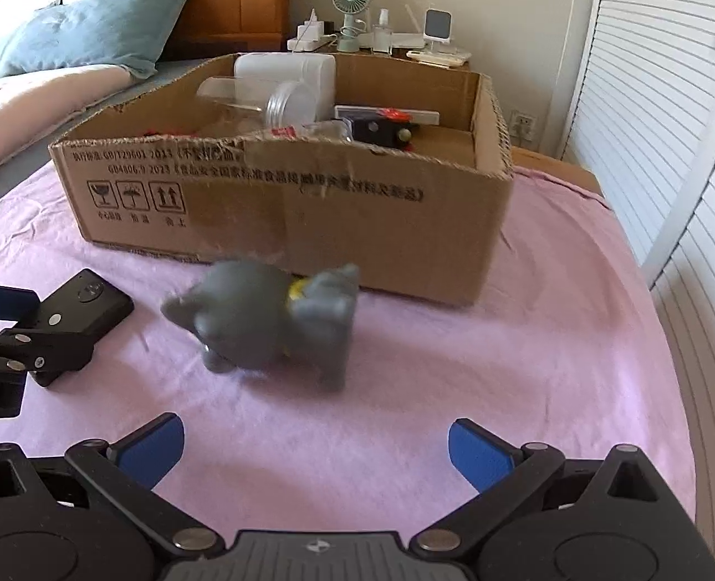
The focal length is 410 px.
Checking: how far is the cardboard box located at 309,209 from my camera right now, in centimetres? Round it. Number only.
18
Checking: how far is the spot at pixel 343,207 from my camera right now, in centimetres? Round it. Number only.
18
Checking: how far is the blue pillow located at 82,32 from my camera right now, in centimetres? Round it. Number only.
75
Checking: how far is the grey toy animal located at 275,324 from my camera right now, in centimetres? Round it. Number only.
15
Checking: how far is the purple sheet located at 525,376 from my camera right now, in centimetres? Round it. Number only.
18
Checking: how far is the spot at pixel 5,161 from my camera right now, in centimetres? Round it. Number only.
53
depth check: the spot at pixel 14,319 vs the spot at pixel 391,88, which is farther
spot at pixel 391,88
